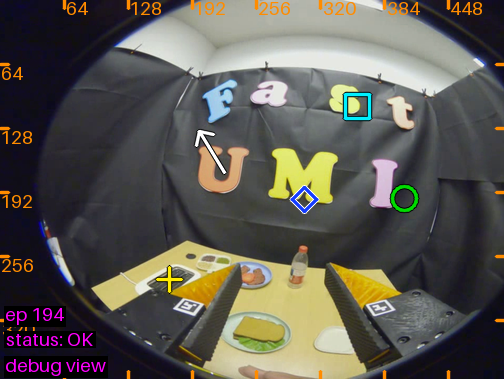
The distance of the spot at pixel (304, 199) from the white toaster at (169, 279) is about 778 mm.
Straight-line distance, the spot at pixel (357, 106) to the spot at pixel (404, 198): 720 mm.
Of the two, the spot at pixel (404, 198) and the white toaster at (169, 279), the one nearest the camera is the white toaster at (169, 279).
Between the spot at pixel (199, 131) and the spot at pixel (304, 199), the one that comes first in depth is the spot at pixel (304, 199).
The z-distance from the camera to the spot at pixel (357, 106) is 776 mm.
